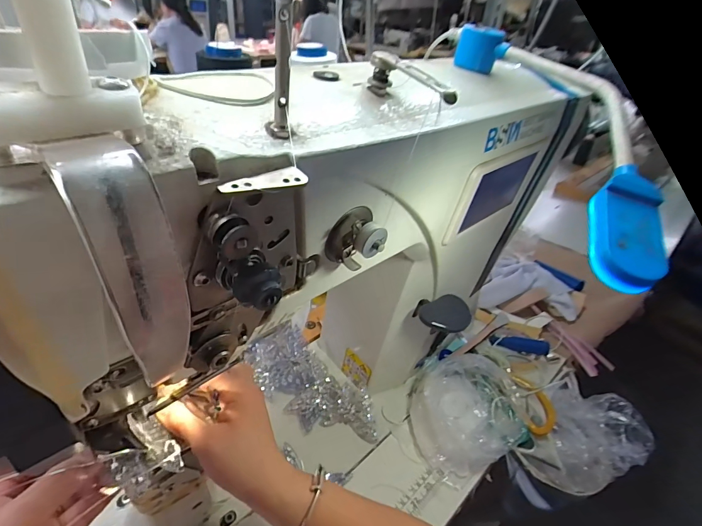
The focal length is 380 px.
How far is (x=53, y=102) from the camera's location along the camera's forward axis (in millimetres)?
116

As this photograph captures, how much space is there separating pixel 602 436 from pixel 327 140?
0.564m

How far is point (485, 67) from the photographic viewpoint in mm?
335

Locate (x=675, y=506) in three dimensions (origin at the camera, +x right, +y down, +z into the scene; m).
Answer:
(0.889, 0.667, 1.031)

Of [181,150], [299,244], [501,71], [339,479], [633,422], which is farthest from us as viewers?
[633,422]

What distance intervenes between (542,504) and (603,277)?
522 mm

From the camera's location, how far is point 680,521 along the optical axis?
1034mm

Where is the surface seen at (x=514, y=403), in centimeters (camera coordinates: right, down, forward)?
(21.6, 18.6, 49.8)

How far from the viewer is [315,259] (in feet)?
0.763

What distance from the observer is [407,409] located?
1.733 ft

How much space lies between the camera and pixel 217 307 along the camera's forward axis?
193mm

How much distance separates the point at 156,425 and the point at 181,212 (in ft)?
0.716

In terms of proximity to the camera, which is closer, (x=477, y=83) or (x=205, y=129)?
(x=205, y=129)

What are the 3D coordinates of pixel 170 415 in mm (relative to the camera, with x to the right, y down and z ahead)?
(-136, 115, 284)

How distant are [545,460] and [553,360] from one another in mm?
198

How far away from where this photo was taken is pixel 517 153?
13.05 inches

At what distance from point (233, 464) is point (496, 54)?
390mm

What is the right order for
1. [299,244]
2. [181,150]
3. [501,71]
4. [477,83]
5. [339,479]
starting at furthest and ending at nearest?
1. [339,479]
2. [501,71]
3. [477,83]
4. [299,244]
5. [181,150]

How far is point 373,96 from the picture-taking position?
0.242 m

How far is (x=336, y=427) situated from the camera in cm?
50.8

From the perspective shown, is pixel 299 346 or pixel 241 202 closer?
pixel 241 202

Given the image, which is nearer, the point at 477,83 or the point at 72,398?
the point at 72,398

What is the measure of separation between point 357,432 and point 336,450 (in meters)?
0.039
